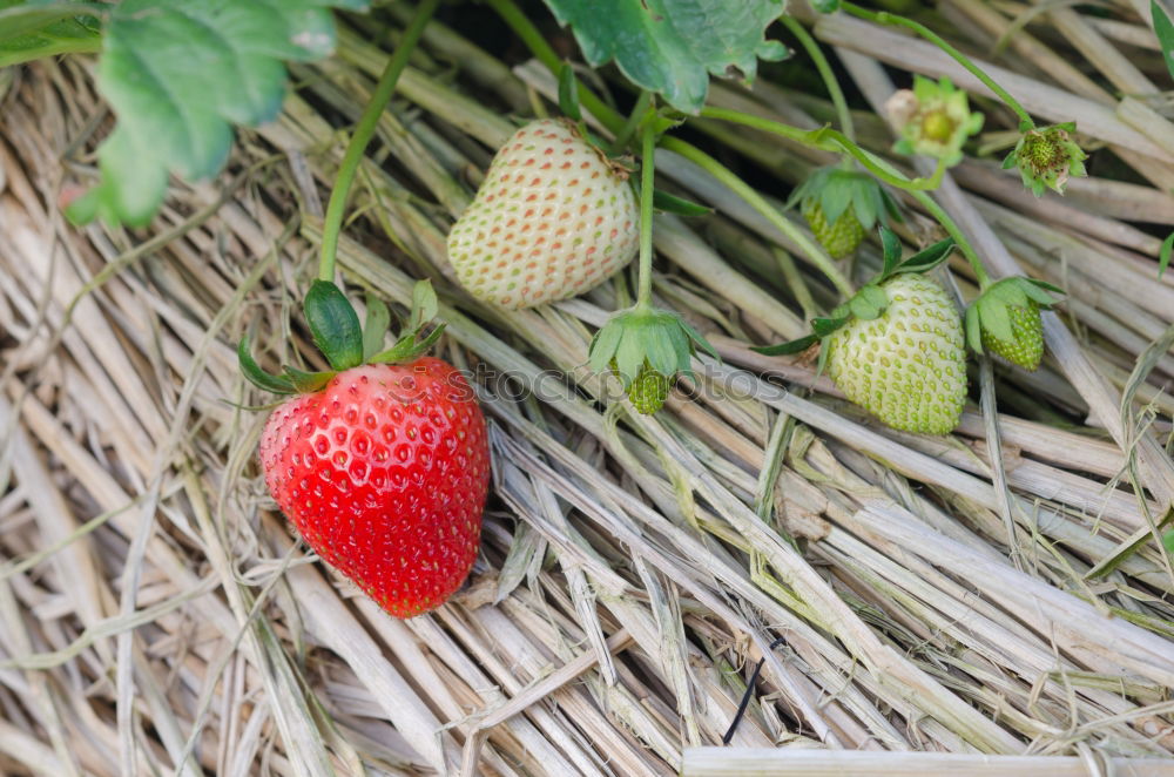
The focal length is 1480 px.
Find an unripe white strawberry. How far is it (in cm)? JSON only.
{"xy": [545, 220], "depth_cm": 24.5}
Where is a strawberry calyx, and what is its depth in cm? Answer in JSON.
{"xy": [348, 338], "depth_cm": 23.6}
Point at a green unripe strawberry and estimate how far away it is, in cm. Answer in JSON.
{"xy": [904, 358], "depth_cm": 23.4}
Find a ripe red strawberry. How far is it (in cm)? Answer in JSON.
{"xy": [385, 477], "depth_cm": 23.2}
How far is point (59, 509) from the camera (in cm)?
28.9
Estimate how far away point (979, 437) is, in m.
0.25
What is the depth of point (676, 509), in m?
0.25
